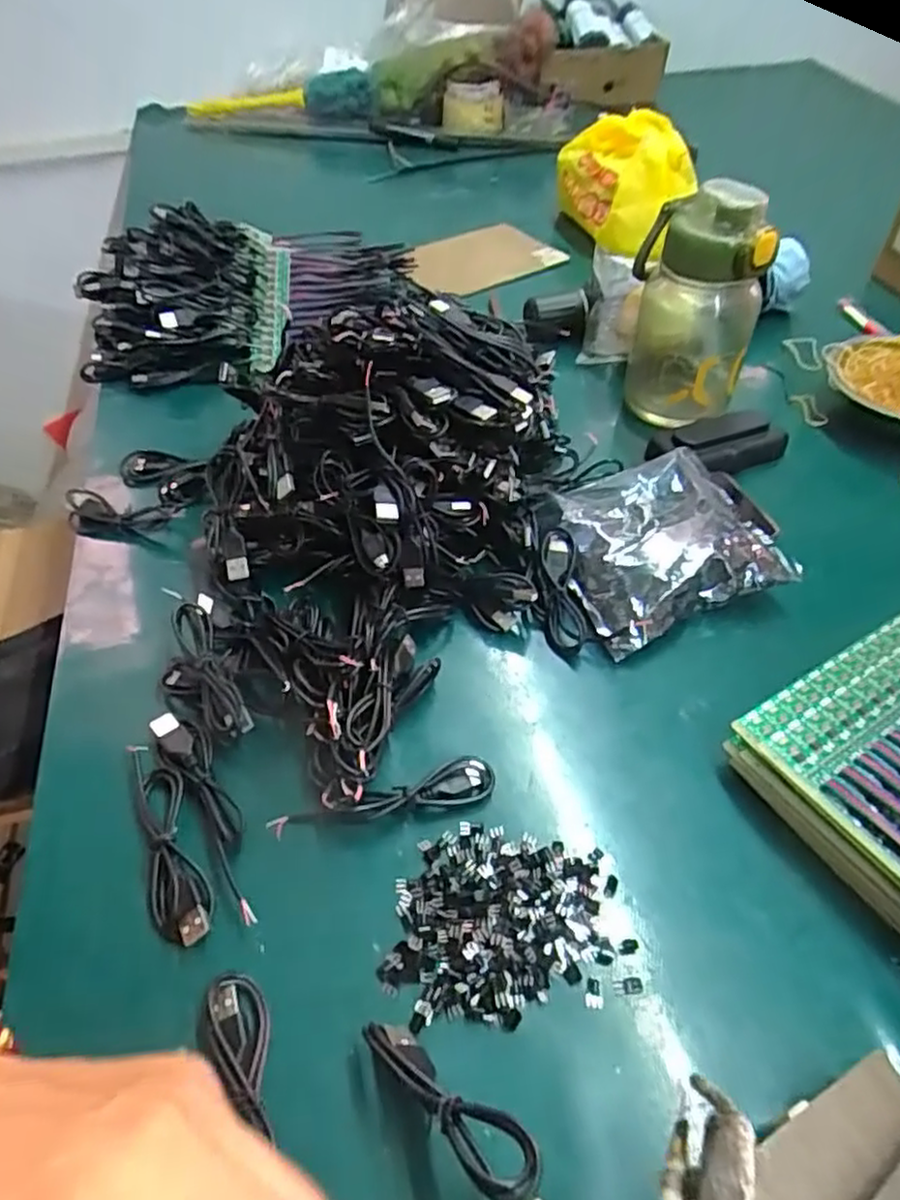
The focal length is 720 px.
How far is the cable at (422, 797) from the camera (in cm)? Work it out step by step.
Endpoints: (278, 838), (492, 769)
Physical span ≈ 11.3 cm
Span in the image = √((492 − 278)² + (838 − 769)²) = 225 px
Distance = focal length × physical span ÷ span in the image = 720 × 11.3 ÷ 225 = 36.2 cm
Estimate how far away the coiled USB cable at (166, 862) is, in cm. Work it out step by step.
Endpoints: (146, 747), (174, 945)
Physical span ≈ 9.5 cm
Span in the image = √((174 − 146)² + (945 − 747)²) = 200 px
Distance = focal length × physical span ÷ span in the image = 720 × 9.5 ÷ 200 = 34.2 cm
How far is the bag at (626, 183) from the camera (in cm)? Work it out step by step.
Endpoints: (672, 123), (576, 225)
Physical span ≈ 14.9 cm
Span in the image = √((672 − 576)² + (225 − 123)²) = 140 px
Distance = focal length × physical span ÷ span in the image = 720 × 14.9 ÷ 140 = 76.6 cm
